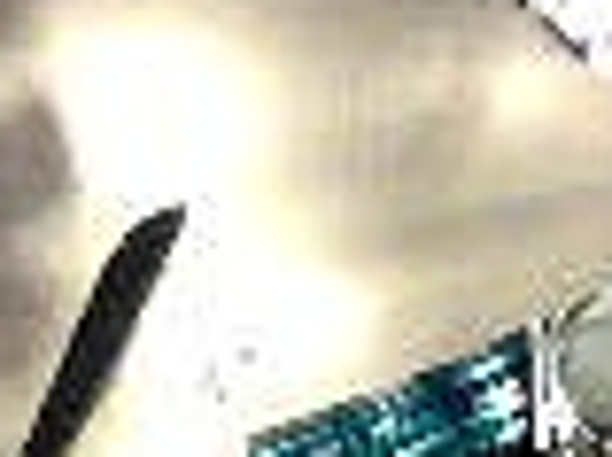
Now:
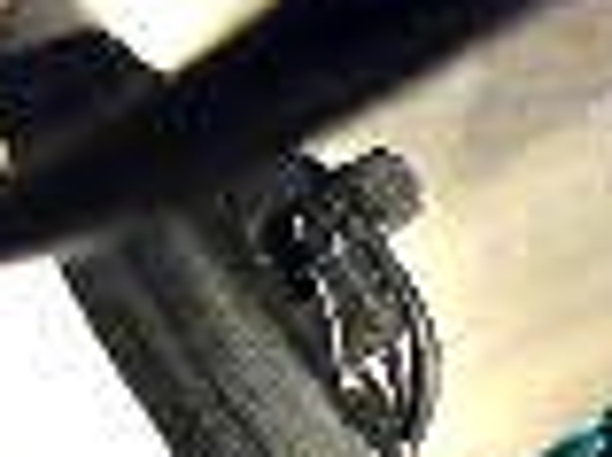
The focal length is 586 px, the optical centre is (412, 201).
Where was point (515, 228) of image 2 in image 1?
[385, 107]
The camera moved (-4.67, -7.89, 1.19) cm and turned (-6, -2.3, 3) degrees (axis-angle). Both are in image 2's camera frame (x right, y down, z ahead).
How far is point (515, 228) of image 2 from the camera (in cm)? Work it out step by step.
Match in image 1: (385, 107)
Lens distortion: small
Without the rotation = (385, 107) rotated by (6, 2.3, -3) degrees = (402, 44)
Shift in y = 44 - 228 = -184 px
Pixels from centre = 44 - 201 = -157 px
Depth = (focal length · move down - pixels from centre · move ahead) / shift = (586 · (-7.89) - (-157) · 1.19) / (-184) = (-4623.54 - (-186.83)) / (-184) = -4436.71 / (-184) = 24.1 cm
